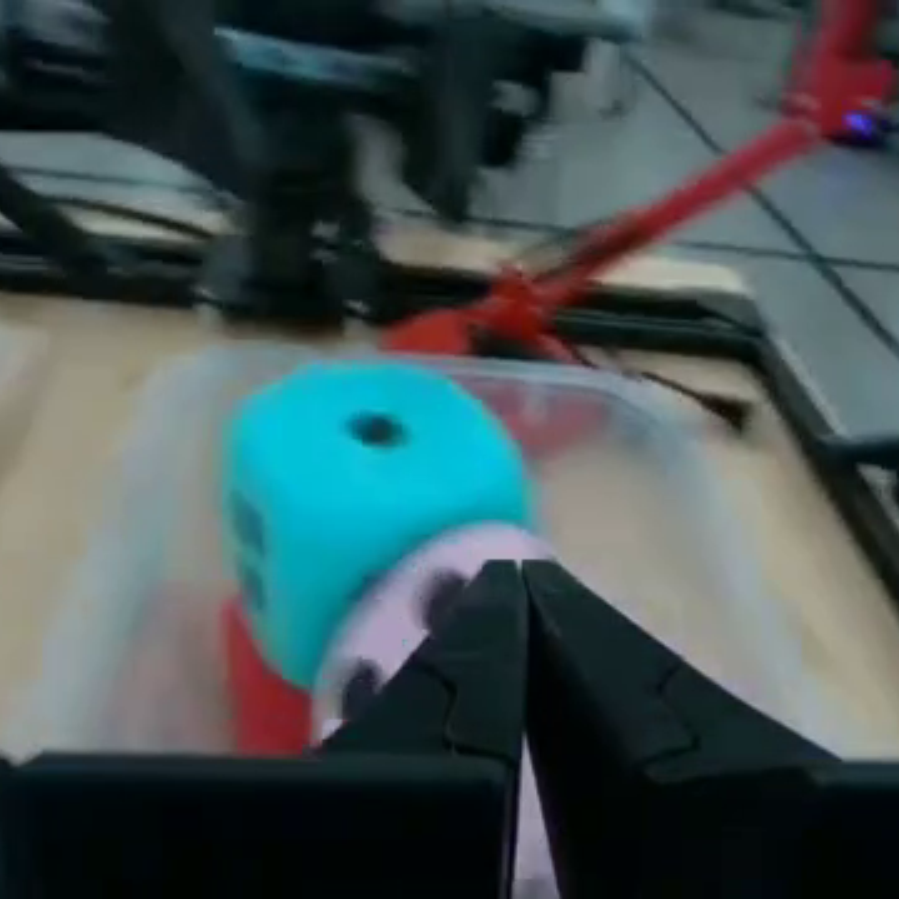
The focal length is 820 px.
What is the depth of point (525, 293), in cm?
49.7
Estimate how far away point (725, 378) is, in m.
0.616
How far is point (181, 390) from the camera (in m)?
0.282
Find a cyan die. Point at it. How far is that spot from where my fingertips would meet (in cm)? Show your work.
Where the fingertips would meet: pixel (523, 591), depth ~ 10.9 cm
Cyan die: pixel (373, 460), depth ~ 23.5 cm
Forward = object depth - fingertip depth = 23.5 - 10.9 = 12.6 cm
Right of the fingertips ~ -3.1 cm
Down from the fingertips ~ -1.6 cm
Distance = sqrt(forward**2 + right**2 + down**2) = sqrt(12.6**2 + (-3.1)**2 + (-1.6)**2) = 13.1 cm
